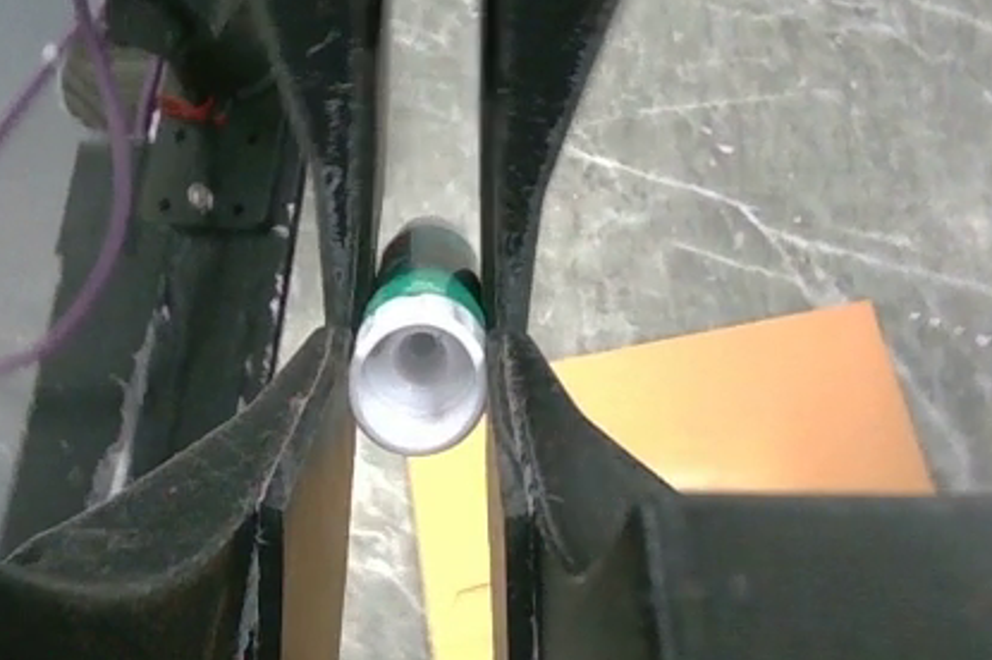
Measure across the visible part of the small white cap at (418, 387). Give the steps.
Actual size ≈ 2.2 cm
Opposite edges: (418, 292), (418, 455)
Apparent size = 455 - 292 = 163 px
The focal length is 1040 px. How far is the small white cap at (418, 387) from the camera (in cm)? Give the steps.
Depth = focal length · actual size / apparent size = 1040 · 2.2 / 163 = 14.0 cm
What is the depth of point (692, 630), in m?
0.035
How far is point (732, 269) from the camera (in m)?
0.486
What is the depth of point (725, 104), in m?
0.519
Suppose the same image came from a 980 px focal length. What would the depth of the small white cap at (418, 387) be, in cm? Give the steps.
Depth = focal length · actual size / apparent size = 980 · 2.2 / 163 = 13.2 cm
